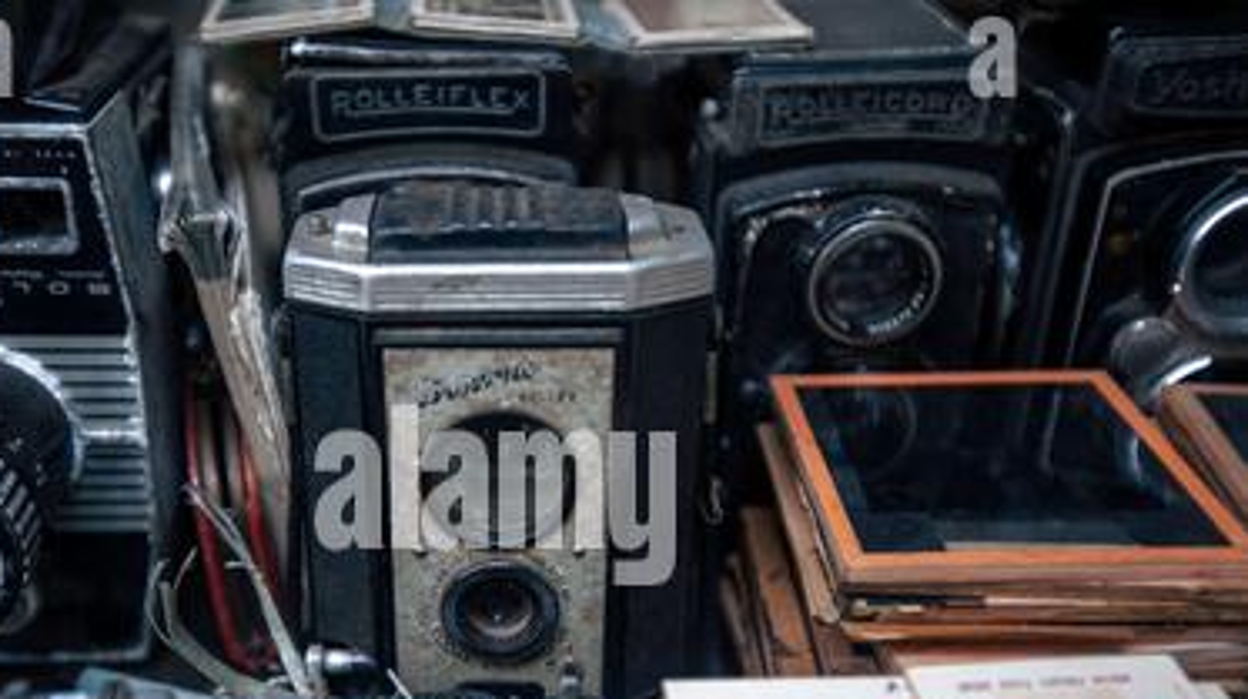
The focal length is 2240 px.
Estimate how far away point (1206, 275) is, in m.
0.534
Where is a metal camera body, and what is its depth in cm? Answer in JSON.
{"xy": [31, 316], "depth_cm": 48.9}
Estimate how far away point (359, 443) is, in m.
0.461
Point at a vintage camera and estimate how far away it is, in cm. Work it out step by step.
Position in the image: (493, 379)
Edges: (473, 185), (526, 693)
Size in the image = sqrt((526 - 473)^2 + (693 - 185)^2) = 511 px
Real size ≈ 10.3 cm
Distance = focal length * real size / size in the image = 2240 * 10.3 / 511 = 45.2 cm
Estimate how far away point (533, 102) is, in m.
0.506
